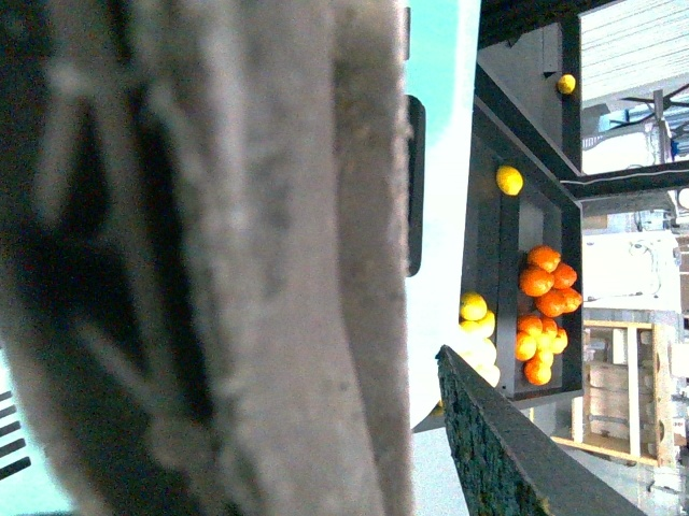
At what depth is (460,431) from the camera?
0.087 metres

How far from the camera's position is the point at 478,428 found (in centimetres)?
7.8

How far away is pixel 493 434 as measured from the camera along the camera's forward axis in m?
0.072

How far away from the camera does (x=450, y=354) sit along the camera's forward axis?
0.096 m

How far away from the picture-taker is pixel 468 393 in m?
0.083
